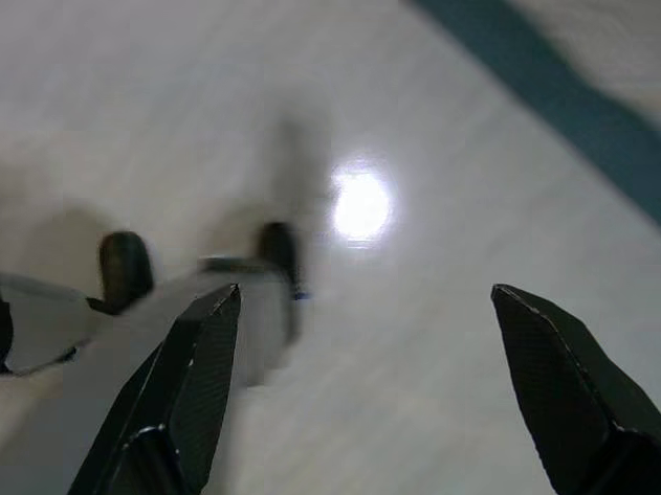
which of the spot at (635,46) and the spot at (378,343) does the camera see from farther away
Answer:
the spot at (378,343)
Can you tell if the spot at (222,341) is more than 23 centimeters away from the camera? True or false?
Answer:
false
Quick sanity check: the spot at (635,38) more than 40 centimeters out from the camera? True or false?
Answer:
false
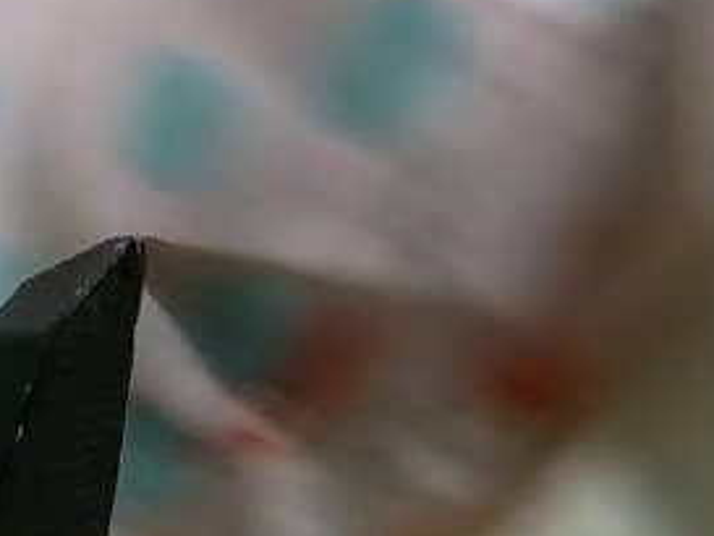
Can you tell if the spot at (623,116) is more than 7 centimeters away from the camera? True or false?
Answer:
true
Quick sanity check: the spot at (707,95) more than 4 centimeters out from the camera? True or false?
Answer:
true
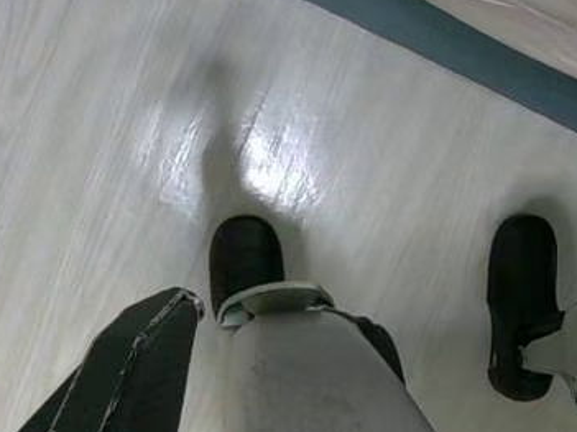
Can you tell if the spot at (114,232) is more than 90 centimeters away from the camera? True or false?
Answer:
false
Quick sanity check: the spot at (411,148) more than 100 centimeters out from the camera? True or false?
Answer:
false
